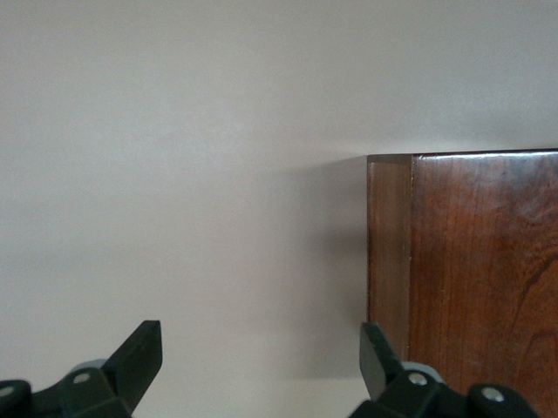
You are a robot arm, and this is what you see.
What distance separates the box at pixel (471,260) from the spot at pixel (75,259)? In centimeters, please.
Approx. 62.0 centimeters.
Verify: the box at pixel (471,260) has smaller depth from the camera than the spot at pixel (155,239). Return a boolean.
True
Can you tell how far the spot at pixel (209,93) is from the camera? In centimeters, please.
Approx. 54.8 centimeters.
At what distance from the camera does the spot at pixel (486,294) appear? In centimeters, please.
Approx. 37.3 centimeters.
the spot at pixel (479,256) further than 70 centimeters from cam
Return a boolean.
False
